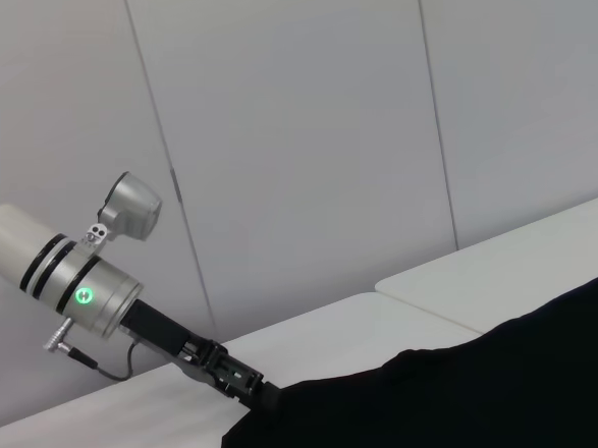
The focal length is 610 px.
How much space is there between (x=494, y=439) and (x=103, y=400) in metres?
0.439

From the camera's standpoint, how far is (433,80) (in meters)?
0.900

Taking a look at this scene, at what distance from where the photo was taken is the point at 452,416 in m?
0.504

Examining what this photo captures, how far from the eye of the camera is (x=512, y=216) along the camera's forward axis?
99.3 centimetres

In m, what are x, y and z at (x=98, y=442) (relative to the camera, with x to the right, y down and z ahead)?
(-0.197, 0.215, 0.613)

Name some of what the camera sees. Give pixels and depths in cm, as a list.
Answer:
- pale panelled wall (304, 131): 84.3 cm

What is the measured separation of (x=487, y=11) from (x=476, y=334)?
0.508 meters

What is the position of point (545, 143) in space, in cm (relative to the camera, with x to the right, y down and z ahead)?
(39.2, -12.9, 99.0)

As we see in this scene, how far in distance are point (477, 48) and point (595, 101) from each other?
0.801ft

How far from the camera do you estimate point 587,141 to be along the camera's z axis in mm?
1018

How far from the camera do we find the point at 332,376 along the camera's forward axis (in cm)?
63.1

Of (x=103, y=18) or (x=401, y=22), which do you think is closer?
(x=103, y=18)

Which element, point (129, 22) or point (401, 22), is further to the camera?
point (401, 22)

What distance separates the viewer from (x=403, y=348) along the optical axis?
2.148 ft

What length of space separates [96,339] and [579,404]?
1.830 ft

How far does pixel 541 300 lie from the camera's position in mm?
694

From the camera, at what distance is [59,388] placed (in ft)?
2.533

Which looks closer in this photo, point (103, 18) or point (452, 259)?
point (103, 18)
